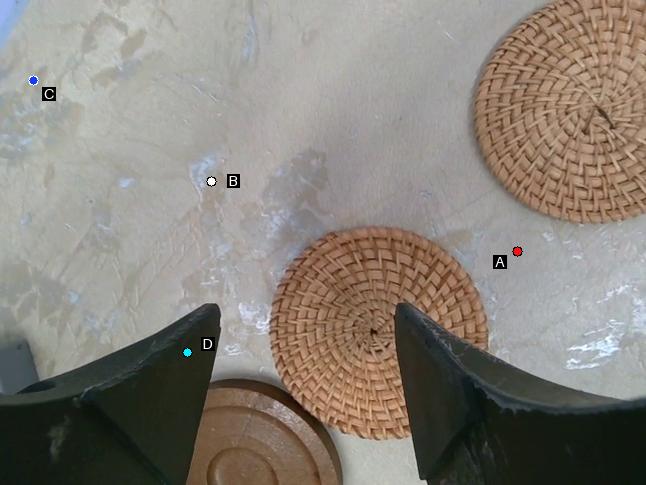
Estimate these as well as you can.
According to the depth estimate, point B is 0.207 meters from the camera.
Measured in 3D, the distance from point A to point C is 0.276 meters.
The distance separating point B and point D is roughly 0.117 meters.
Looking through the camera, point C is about 0.221 meters away.
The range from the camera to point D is 0.111 meters.
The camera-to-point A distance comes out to 0.184 meters.
